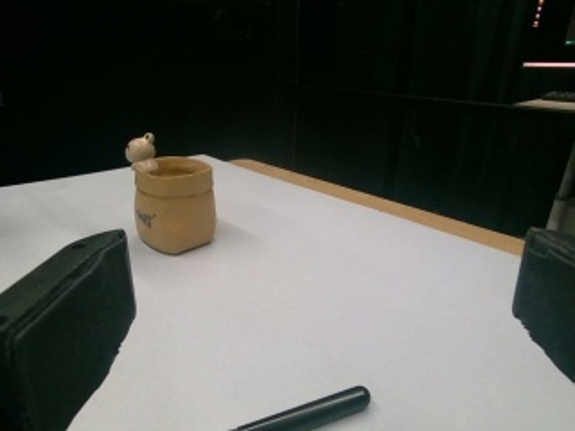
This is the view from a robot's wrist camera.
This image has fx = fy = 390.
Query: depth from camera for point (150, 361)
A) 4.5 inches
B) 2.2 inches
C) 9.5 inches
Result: C)
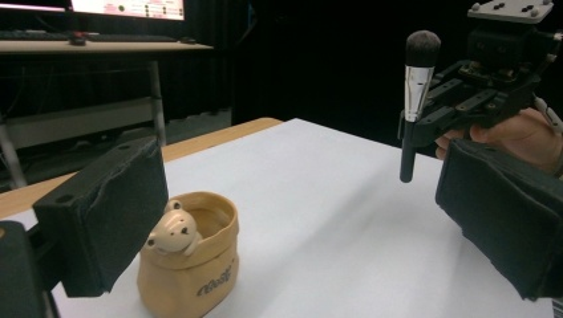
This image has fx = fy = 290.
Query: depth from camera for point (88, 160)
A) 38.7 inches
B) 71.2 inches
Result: B)
